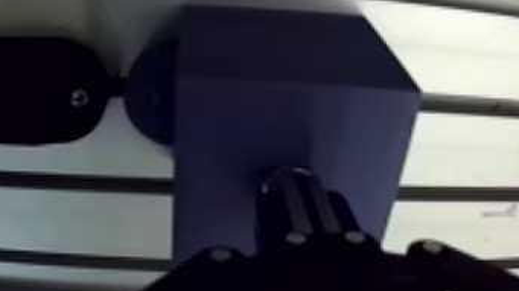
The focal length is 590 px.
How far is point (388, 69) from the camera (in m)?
0.181
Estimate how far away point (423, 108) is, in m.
0.253
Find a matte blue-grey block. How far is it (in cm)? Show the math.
Location: (299, 96)
Endpoints: (175, 133), (409, 137)
Apparent size = √((409 - 175)² + (137 - 133)²) = 234 px
Real size ≈ 7.3 cm
Distance from the camera = focal length × real size / apparent size = 590 × 7.3 / 234 = 18.4 cm
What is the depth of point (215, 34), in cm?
19.7
